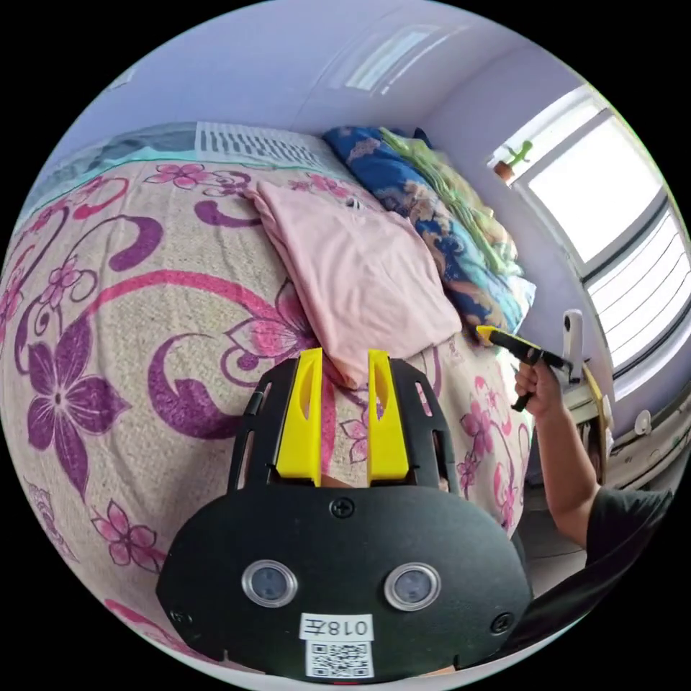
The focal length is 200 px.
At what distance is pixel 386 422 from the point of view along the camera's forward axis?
0.254 ft

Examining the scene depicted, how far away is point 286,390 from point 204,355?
0.406 feet

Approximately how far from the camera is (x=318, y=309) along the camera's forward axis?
240mm

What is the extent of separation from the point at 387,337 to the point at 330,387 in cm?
12.4

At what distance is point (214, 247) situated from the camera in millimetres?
202

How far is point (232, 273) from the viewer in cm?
20.5

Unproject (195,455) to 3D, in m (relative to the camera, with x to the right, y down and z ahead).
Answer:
(-0.119, 0.081, 0.118)

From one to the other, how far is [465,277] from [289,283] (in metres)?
0.479

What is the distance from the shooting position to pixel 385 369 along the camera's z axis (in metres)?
0.104

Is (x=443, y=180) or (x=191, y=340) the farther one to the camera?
(x=443, y=180)

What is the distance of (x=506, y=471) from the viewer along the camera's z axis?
1.131 ft

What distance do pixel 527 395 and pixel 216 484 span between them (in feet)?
1.450

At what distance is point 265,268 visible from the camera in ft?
0.766

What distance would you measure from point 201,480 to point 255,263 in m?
0.241

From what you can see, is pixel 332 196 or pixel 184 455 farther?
pixel 332 196

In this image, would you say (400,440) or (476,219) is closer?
(400,440)

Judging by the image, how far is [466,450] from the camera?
0.975ft

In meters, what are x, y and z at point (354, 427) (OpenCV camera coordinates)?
(0.007, 0.080, 0.206)

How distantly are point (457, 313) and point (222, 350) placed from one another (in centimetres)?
56.4

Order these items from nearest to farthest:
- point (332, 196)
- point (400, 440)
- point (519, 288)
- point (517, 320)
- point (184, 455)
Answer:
point (400, 440) < point (184, 455) < point (332, 196) < point (517, 320) < point (519, 288)

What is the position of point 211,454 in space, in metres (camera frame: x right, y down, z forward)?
(-0.109, 0.082, 0.127)

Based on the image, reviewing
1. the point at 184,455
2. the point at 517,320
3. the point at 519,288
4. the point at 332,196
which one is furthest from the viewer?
the point at 519,288

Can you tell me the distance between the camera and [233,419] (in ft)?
0.494
